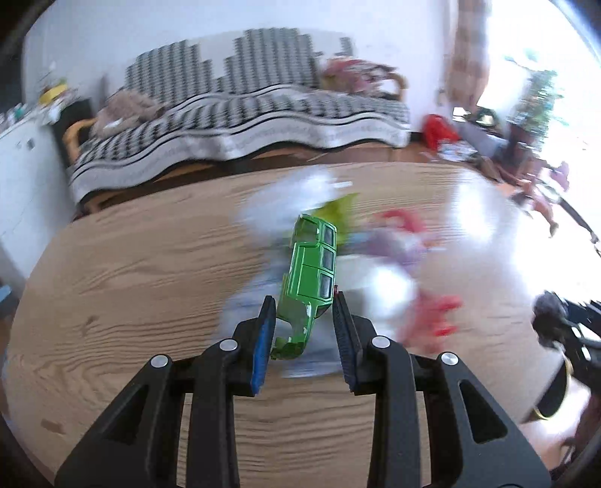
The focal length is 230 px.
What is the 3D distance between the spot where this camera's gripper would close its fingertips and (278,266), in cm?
9.4

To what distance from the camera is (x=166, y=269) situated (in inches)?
10.15

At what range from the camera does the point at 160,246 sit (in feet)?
0.942

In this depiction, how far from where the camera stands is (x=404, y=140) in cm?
101.7

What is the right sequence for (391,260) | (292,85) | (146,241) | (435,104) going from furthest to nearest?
(435,104) > (292,85) > (146,241) > (391,260)

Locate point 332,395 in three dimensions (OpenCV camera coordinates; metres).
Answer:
(0.027, 0.127, 0.162)

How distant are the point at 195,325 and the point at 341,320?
177 millimetres

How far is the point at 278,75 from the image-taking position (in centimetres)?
109.8

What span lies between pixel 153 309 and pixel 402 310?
25.3 centimetres

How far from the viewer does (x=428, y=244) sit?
29.0 centimetres

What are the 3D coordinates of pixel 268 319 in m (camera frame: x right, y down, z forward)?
(-0.014, 0.033, 0.095)

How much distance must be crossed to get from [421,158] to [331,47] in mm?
1146

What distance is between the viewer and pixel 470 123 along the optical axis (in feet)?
5.881

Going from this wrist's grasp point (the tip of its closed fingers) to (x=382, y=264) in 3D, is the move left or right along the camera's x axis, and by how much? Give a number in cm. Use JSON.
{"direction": "right", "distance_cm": 6.0}

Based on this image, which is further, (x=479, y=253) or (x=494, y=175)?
(x=494, y=175)

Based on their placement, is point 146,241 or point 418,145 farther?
point 418,145

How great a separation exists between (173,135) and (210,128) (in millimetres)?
153

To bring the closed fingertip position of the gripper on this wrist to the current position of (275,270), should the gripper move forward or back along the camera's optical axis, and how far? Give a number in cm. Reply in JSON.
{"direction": "forward", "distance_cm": 8.8}

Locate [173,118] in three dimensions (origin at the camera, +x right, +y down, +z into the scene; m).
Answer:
(-0.533, -0.523, 0.752)

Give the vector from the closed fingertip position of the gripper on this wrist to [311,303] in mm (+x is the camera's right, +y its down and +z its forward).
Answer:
(5, -6, -23)

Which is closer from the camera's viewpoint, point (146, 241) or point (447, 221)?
point (146, 241)

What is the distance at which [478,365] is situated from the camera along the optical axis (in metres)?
0.163

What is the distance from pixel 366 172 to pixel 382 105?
0.746m

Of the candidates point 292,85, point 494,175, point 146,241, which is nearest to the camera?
point 146,241

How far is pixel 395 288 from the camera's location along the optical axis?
152mm

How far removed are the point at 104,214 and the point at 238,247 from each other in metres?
0.344

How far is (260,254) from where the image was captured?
0.913 feet
